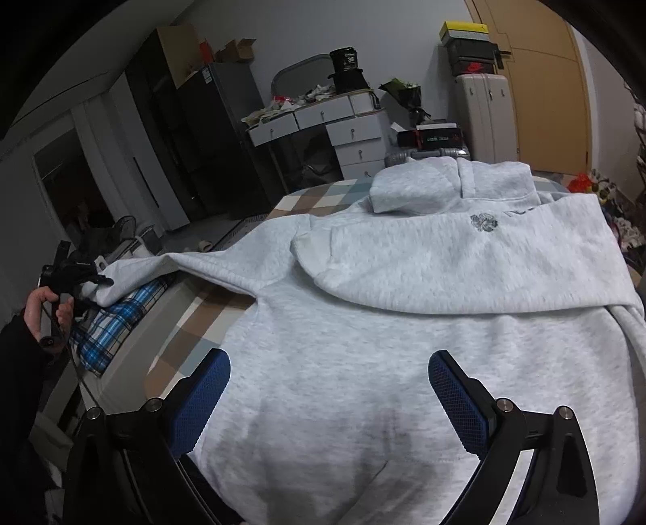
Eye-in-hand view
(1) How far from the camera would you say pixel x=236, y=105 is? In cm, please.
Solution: 146 cm.
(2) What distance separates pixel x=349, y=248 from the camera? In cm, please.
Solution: Pixel x=349, y=248 sits about 32 cm away.
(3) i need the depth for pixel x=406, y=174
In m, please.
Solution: 0.37 m from the camera.
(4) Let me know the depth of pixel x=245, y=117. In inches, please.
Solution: 60 in from the camera.
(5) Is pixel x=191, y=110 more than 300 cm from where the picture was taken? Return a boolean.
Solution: False
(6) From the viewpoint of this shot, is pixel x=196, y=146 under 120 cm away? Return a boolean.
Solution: False
